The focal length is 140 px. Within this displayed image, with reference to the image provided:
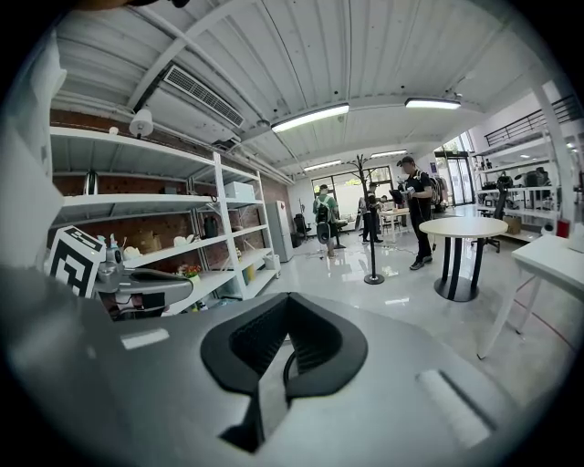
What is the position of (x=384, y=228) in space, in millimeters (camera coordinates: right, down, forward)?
(3349, -90, 4515)

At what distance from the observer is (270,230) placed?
311.0 cm

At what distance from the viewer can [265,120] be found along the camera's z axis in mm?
1532

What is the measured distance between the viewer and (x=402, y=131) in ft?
8.266

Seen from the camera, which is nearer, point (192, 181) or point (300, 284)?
point (192, 181)

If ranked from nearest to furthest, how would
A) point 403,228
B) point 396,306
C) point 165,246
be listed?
point 396,306, point 165,246, point 403,228

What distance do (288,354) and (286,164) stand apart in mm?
4205

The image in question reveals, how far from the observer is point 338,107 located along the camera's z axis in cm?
140.8

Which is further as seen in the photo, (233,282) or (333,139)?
(333,139)

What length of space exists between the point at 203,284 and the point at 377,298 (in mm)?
1774

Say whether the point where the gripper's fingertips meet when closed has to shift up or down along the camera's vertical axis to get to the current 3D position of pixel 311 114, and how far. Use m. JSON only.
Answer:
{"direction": "up", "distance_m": 1.615}

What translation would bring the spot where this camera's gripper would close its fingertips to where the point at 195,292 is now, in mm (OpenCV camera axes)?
(-810, 465, 868)

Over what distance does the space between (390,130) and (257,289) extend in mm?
4391

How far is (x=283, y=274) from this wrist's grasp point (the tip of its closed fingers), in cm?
253.9

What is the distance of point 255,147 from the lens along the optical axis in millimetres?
2829

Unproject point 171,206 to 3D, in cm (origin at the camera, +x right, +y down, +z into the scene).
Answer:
(-111.7, -22.4, 102.6)

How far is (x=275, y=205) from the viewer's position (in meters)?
2.995

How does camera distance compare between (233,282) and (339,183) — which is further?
(339,183)

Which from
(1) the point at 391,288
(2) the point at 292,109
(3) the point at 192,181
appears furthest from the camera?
(2) the point at 292,109

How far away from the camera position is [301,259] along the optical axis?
10.470 feet

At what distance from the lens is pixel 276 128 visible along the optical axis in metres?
1.722

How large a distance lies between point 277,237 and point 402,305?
2552 mm

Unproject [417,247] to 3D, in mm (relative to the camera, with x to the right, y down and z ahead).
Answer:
(2510, 336, 2228)

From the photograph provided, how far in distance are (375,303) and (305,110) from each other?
9.304 feet

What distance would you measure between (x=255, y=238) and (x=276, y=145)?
2220mm

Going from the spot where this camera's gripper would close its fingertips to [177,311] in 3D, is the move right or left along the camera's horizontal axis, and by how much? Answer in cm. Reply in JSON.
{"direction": "left", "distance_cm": 78.7}

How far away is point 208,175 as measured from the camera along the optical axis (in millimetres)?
1614
